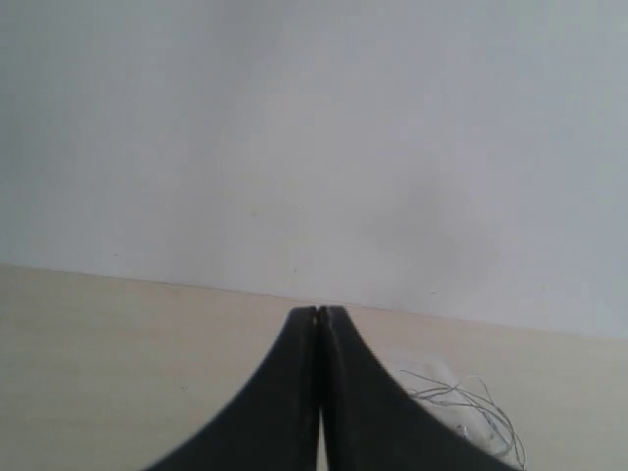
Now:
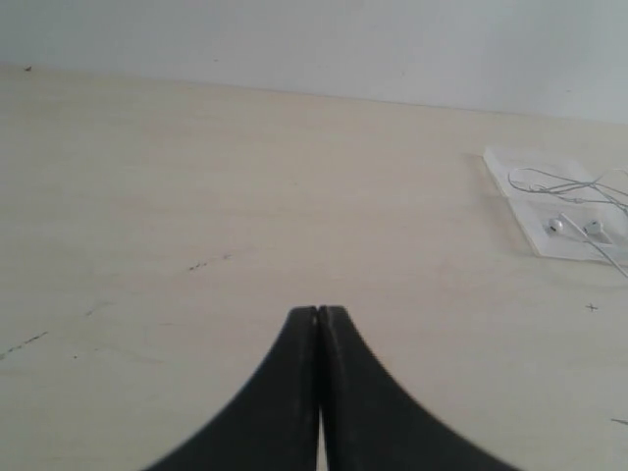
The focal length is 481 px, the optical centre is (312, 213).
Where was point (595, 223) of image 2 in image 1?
[459, 426]
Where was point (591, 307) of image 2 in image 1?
out of view
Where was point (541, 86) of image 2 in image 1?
[411, 291]
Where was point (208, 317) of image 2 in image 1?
out of view
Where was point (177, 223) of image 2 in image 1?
[49, 440]
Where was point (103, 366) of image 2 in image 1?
out of view
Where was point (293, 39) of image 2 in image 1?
[196, 242]
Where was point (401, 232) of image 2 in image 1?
hidden
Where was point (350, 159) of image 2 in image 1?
[241, 360]
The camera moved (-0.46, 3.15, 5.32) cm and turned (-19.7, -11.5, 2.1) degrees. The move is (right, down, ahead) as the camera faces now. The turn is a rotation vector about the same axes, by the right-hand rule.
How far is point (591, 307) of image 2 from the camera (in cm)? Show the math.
Same point in image 1: out of view, so can't triangulate
Depth by eye ≈ 39.5 cm
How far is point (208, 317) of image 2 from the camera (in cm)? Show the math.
Same point in image 1: out of view, so can't triangulate
Depth by eye ≈ 33.4 cm
